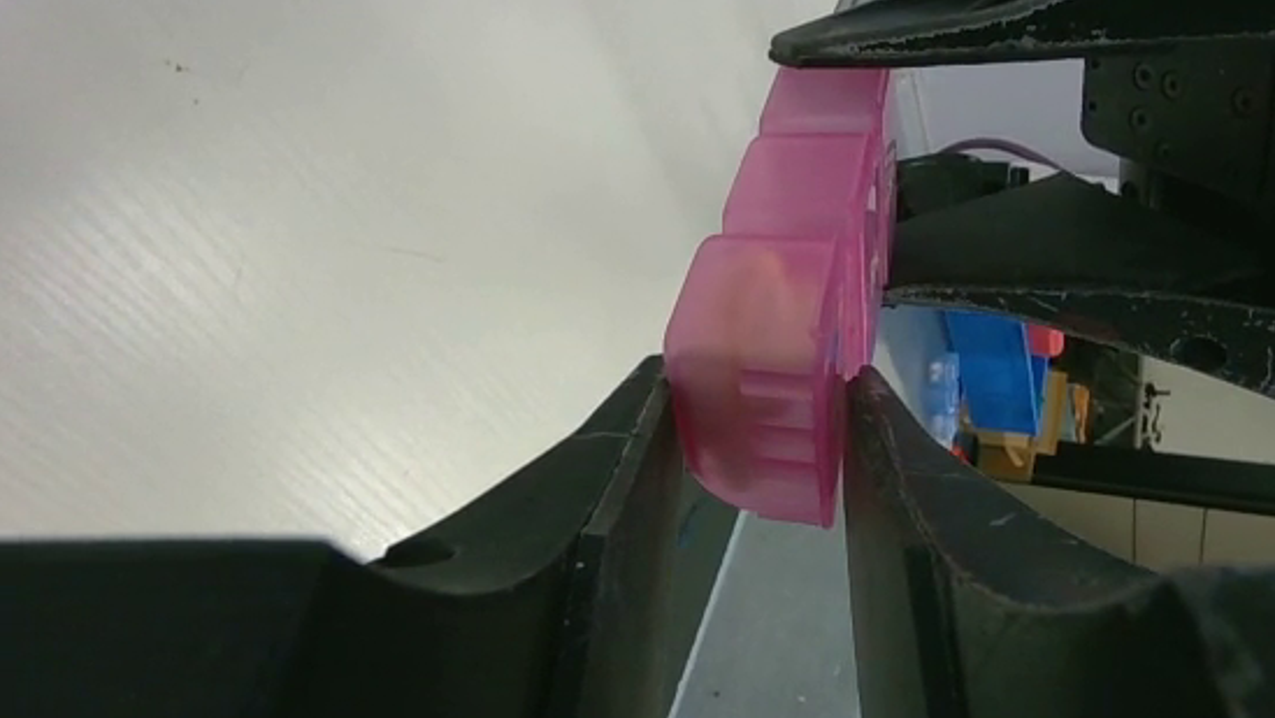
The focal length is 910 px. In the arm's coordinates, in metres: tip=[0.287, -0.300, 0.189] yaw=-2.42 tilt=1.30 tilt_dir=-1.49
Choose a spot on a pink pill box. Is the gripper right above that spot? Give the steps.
Pink pill box: at (769, 333)
Going straight down, the gripper lands at: (138, 353)
Gap right in the image: about -0.026 m (measured in the arm's xy plane; from this camera angle, the point appears right of the landing spot)
Gap up in the image: about 0.011 m
Image right, in the arm's axes = (cos(yaw), sin(yaw)) = (cos(-2.42), sin(-2.42)) = (-0.751, -0.661)
Image up, in the arm's axes = (-sin(yaw), cos(yaw)) = (0.661, -0.751)
Move = gap right * image right + gap up * image up = -0.026 * (-0.751, -0.661) + 0.011 * (0.661, -0.751) = (0.027, 0.009) m
New position = tip + move = (0.287, -0.300) + (0.027, 0.009) = (0.314, -0.291) m
Length of the move = sqrt(0.027^2 + 0.009^2) = 0.028 m
Lined up (within 0.02 m)? 0.028 >= 0.02, so no
